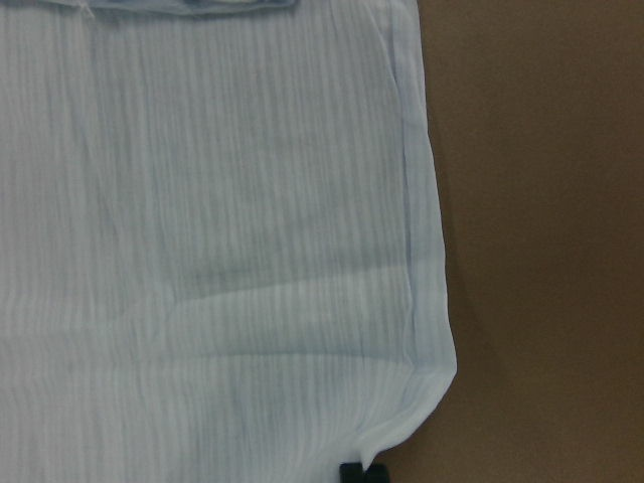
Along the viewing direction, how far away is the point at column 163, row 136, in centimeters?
21.9
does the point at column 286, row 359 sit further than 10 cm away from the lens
yep
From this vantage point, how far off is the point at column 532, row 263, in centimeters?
20.9
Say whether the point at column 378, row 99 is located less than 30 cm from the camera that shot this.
yep
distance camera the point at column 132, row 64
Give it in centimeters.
22.1
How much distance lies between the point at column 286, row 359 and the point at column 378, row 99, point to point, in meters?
0.127
